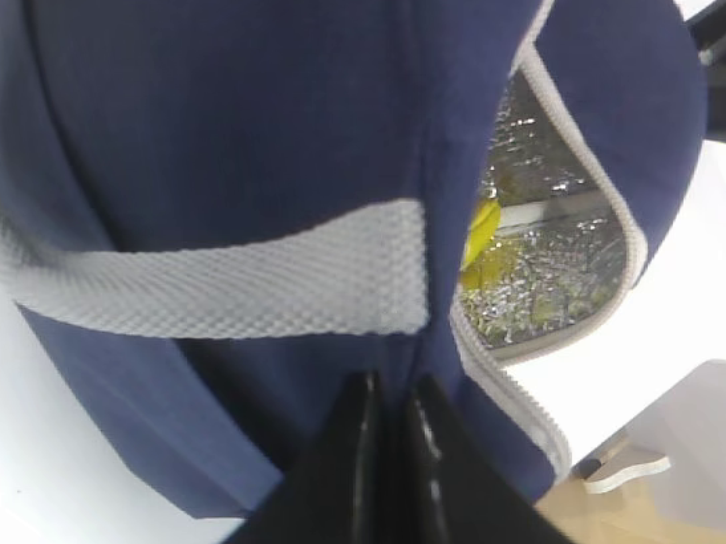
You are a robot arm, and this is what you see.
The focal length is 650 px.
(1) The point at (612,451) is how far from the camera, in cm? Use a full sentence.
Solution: The point at (612,451) is at a depth of 138.2 cm.
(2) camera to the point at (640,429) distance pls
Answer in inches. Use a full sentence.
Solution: From the lens, the point at (640,429) is about 52.6 in away.
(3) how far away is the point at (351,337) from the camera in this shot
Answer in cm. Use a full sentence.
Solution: The estimated depth of the point at (351,337) from the camera is 10.5 cm.
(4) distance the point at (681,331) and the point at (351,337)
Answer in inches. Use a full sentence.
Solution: The point at (351,337) lies at a distance from the point at (681,331) of about 15.6 in.
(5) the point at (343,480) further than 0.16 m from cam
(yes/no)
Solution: no
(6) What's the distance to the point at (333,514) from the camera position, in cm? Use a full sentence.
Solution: The distance between the lens and the point at (333,514) is 7.5 cm.
